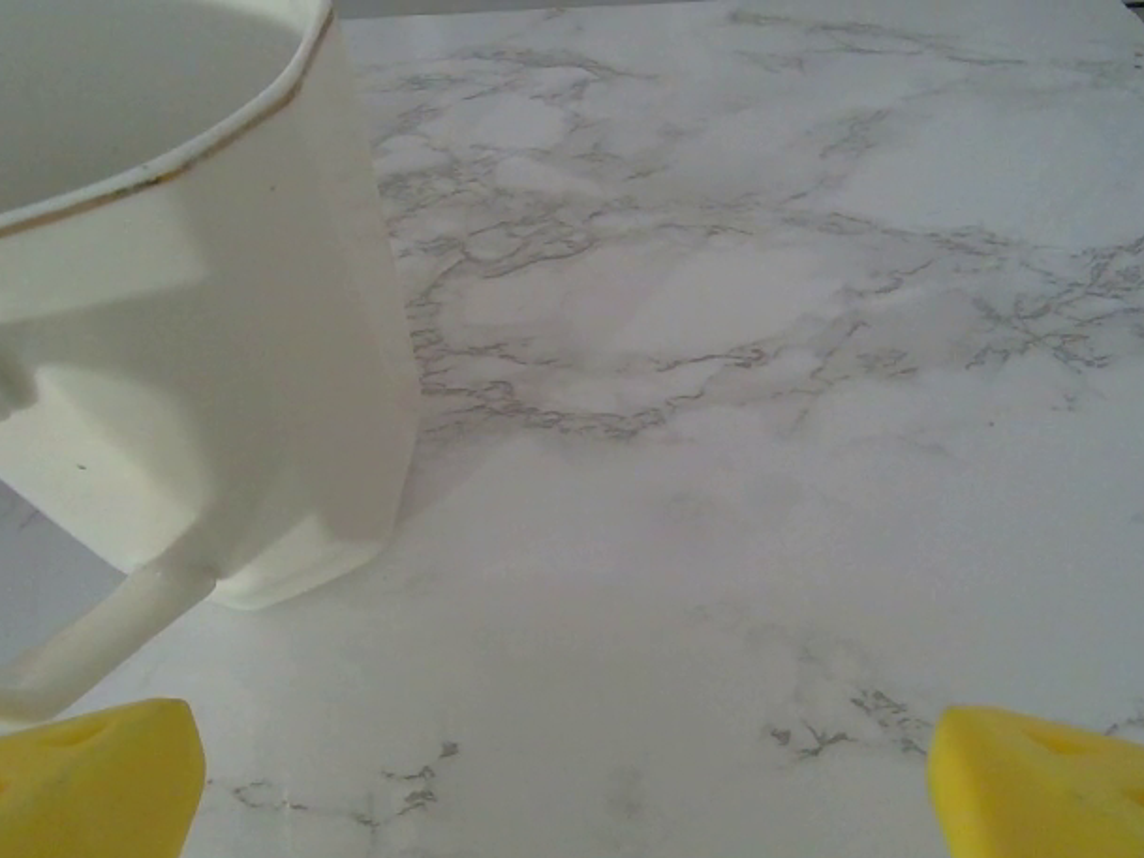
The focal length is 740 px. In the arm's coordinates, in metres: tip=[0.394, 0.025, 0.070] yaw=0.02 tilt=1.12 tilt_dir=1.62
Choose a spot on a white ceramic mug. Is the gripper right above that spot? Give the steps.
White ceramic mug: at (190, 376)
Going straight down, the gripper lands at: (580, 843)
Offset right in the image ≈ -0.048 m
Offset up in the image ≈ 0.039 m
Image right, in the arm's axes = (cos(yaw), sin(yaw)) = (cos(0.02), sin(0.02)) = (1.000, 0.020)
Image up, in the arm's axes = (-sin(yaw), cos(yaw)) = (-0.020, 1.000)
Move = offset right × image right + offset up × image up = -0.048 × (1.000, 0.020) + 0.039 × (-0.020, 1.000) = (-0.049, 0.038) m
Target = tip + move = (0.394, 0.025) + (-0.049, 0.038) = (0.345, 0.063) m
Length of the move = √((-0.049)² + 0.038²) = 0.062 m
Lined up (within 0.02 m)? 0.062 ≥ 0.02, so no
